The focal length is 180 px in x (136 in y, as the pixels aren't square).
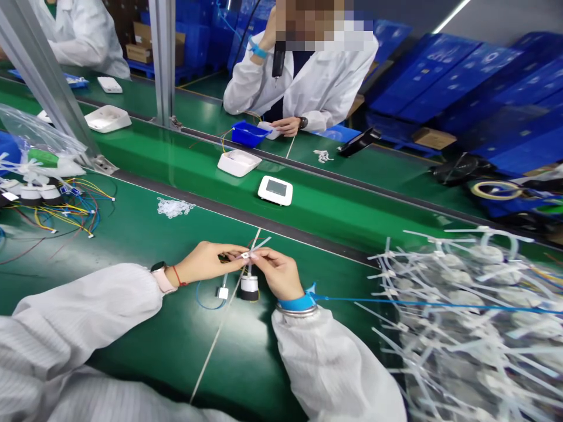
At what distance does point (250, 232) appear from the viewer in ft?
1.320

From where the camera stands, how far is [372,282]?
1.542 feet

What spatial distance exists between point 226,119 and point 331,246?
0.783 metres

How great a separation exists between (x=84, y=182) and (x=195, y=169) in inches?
11.93

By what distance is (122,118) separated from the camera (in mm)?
438

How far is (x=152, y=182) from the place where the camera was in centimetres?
38.1

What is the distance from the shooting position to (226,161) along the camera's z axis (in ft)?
1.626

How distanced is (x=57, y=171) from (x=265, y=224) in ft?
1.564

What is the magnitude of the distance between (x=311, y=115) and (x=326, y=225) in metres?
0.622

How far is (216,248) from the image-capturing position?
0.895 feet

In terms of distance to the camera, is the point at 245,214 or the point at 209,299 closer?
the point at 209,299

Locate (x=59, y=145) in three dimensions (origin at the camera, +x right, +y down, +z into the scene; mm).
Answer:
(-411, -172, 227)

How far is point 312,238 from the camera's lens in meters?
0.471

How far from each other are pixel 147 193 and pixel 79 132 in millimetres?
197

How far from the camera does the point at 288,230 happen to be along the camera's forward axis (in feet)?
1.495

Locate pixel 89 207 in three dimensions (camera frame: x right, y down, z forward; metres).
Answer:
(-0.361, -0.010, 0.254)

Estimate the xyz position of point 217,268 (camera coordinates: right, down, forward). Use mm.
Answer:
(-91, 115, 260)

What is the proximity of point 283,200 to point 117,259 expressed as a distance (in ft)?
1.358

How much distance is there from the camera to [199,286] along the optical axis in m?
0.284

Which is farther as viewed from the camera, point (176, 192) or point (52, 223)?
point (176, 192)
